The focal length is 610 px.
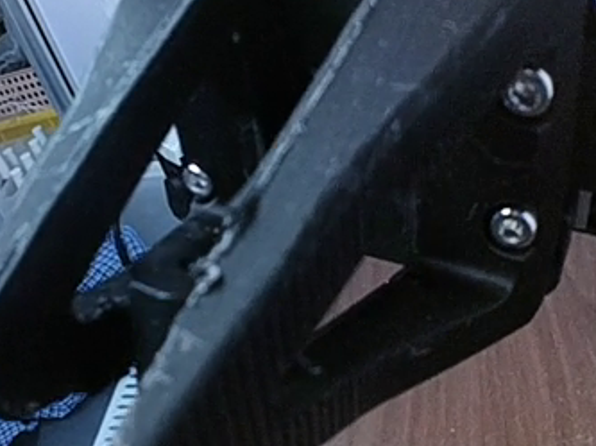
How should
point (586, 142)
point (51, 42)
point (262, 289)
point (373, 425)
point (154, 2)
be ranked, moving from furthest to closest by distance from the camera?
1. point (51, 42)
2. point (373, 425)
3. point (586, 142)
4. point (154, 2)
5. point (262, 289)

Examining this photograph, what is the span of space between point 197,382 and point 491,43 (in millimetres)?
48

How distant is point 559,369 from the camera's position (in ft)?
1.363

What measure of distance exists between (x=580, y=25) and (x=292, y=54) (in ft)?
0.149

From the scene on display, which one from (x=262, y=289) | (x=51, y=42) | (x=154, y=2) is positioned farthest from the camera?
(x=51, y=42)

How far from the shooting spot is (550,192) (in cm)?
8.8

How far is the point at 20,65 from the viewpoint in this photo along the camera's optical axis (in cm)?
82.8

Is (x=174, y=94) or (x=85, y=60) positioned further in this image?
(x=85, y=60)

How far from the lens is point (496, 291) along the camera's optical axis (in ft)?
0.308

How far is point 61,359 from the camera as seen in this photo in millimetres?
62

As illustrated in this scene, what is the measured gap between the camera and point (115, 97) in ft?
0.215

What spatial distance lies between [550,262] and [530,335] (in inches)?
15.24

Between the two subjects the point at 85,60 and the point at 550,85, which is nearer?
the point at 550,85

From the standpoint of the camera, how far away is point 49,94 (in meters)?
0.737

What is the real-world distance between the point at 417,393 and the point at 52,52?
0.593 meters

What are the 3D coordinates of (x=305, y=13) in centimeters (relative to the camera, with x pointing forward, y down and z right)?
(9.1, -3.3, 0.2)

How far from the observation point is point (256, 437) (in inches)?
2.42

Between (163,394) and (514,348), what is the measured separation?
0.438 metres

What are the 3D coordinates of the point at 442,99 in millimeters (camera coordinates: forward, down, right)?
(63, -13, 16)

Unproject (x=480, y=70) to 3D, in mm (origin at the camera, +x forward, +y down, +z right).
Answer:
(65, -17, 21)

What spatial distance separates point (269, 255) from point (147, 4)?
4.2 centimetres

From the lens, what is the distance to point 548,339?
43.8cm

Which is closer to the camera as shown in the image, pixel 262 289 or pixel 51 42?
pixel 262 289
